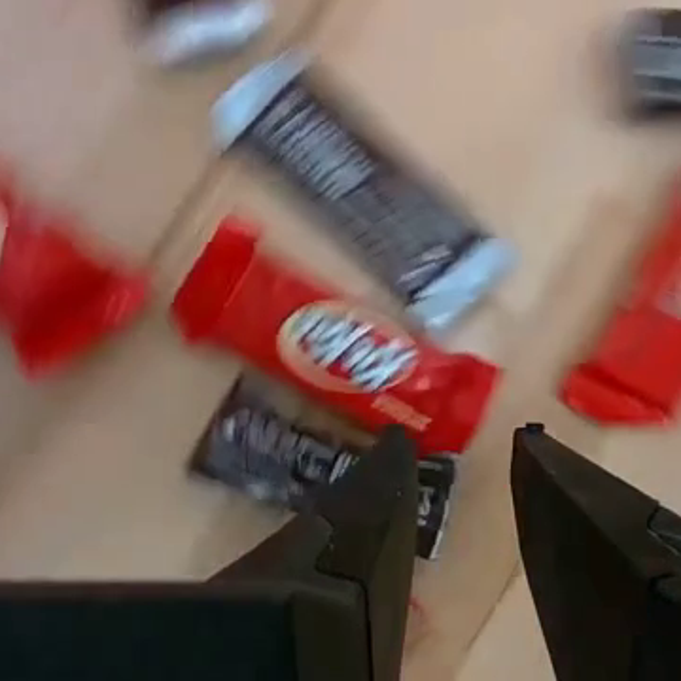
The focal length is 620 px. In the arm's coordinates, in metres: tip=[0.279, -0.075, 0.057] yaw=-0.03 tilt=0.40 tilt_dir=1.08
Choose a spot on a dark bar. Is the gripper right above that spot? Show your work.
Dark bar: at (296, 454)
Going straight down, the gripper lands at: (406, 416)
Error right in the picture ≈ -0.031 m
Error up in the picture ≈ -0.011 m
Picture right, in the arm's axes = (cos(yaw), sin(yaw)) = (cos(-0.03), sin(-0.03)) = (1.000, -0.030)
Picture up, in the arm's axes = (-sin(yaw), cos(yaw)) = (0.030, 1.000)
Move = error right × picture right + error up × picture up = -0.031 × (1.000, -0.030) + (-0.011) × (0.030, 1.000) = (-0.031, -0.010) m
Goal = tip + move = (0.279, -0.075) + (-0.031, -0.010) = (0.248, -0.085) m
Length of the move = √((-0.031)² + (-0.010)²) = 0.033 m
Lined up (within 0.02 m)? 0.033 ≥ 0.02, so no
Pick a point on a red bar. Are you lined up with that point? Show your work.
Red bar: at (333, 350)
Going straight down, the gripper lands at: (406, 416)
Error right in the picture ≈ -0.021 m
Error up in the picture ≈ 0.017 m
Picture right, in the arm's axes = (cos(yaw), sin(yaw)) = (cos(-0.03), sin(-0.03)) = (1.000, -0.030)
Picture up, in the arm's axes = (-sin(yaw), cos(yaw)) = (0.030, 1.000)
Move = error right × picture right + error up × picture up = -0.021 × (1.000, -0.030) + 0.017 × (0.030, 1.000) = (-0.020, 0.018) m
Goal = tip + move = (0.279, -0.075) + (-0.020, 0.018) = (0.259, -0.057) m
Length of the move = √((-0.020)² + 0.018²) = 0.027 m
Lined up (within 0.02 m)? 0.027 ≥ 0.02, so no
